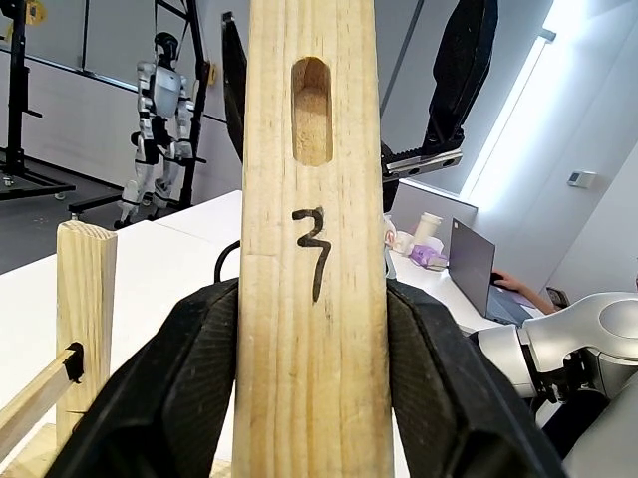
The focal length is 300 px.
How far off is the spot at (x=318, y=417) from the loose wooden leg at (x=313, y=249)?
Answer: 4.3 centimeters
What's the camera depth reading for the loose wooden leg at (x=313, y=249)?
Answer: 8.3 centimeters
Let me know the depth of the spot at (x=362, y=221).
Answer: 8.5 centimeters
